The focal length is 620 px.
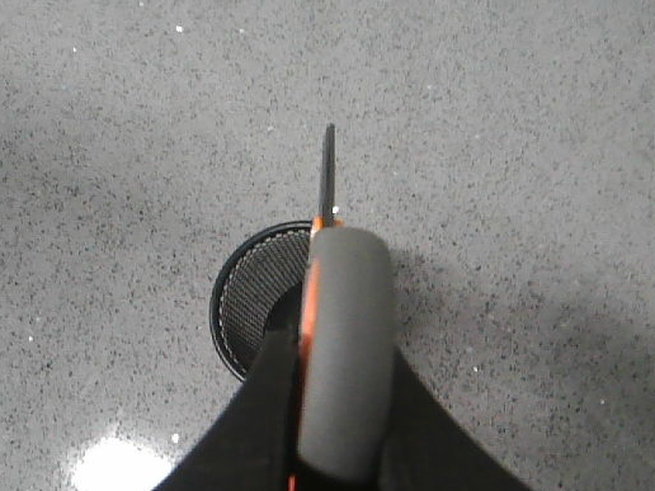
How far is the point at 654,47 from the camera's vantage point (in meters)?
0.42

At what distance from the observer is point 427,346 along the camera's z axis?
385mm

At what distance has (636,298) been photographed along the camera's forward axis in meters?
0.38

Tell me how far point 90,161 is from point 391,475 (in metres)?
0.45

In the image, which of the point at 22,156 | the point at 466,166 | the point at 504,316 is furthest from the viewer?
the point at 22,156

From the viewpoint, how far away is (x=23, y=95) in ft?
1.64

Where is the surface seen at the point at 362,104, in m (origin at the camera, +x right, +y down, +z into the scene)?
(0.025, -0.103, 0.448)

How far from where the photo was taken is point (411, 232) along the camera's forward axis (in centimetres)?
41.0

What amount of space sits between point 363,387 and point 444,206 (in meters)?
0.35

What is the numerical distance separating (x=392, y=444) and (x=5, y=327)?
1.396 ft

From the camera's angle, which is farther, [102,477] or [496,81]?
[496,81]

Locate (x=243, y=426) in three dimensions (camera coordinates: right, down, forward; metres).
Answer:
(-0.011, 0.023, 0.082)

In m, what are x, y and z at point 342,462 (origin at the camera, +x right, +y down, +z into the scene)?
(0.002, 0.026, 0.076)

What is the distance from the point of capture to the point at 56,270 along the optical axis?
17.44 inches

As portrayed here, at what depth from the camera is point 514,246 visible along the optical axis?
39.6 cm

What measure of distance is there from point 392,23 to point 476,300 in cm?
22.2

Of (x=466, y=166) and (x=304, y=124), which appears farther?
(x=304, y=124)

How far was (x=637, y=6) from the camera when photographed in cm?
43.8

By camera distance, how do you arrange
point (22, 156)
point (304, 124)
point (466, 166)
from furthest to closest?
point (22, 156) → point (304, 124) → point (466, 166)

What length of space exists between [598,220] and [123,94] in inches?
14.11

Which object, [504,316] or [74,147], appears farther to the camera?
[74,147]

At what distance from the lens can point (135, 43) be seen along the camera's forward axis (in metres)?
0.50
